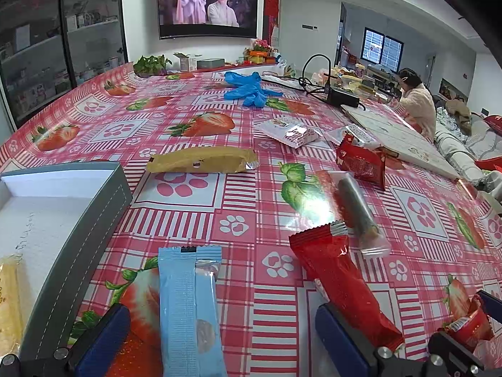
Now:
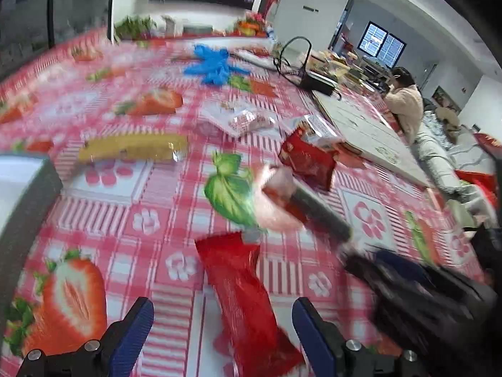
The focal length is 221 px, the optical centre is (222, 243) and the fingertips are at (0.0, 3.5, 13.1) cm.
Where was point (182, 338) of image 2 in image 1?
[291, 335]
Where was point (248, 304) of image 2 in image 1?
[353, 289]
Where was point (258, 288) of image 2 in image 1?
[356, 274]
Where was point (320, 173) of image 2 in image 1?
[374, 173]
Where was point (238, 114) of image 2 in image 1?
[291, 129]
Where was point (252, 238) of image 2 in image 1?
[339, 231]
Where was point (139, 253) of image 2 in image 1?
[233, 255]
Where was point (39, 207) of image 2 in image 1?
[112, 216]
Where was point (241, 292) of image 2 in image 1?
[344, 278]
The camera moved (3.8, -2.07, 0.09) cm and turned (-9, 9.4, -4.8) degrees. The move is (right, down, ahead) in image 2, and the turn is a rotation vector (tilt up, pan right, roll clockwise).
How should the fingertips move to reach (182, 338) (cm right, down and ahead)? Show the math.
Same point in image 1: (291, 335)
Lens distortion: too large to triangulate
Depth ≈ 11.7 cm
Right of the camera ≈ -2.3 cm
Down from the camera ≈ 5.4 cm
From the fingertips = (right, down, depth) - fingertips = (-2.3, 5.4, 11.7) - (0.0, 3.5, 13.1) = (-2.3, 1.9, -1.4) cm
Would closing now pinch that exact spot? maybe
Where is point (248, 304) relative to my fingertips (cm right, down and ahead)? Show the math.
Same point in image 1: (353, 289)
Lens distortion: too large to triangulate
Depth ≈ 11.4 cm
Right of the camera ≈ 1.4 cm
Down from the camera ≈ 3.3 cm
From the fingertips = (right, down, depth) - fingertips = (1.4, 3.3, 11.4) - (0.0, 3.5, 13.1) = (1.4, -0.2, -1.7) cm
Would closing now pinch that exact spot? yes
